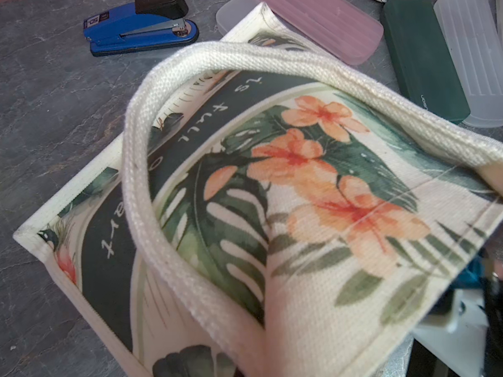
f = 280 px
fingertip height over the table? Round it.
23 centimetres

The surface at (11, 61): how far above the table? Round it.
0 centimetres

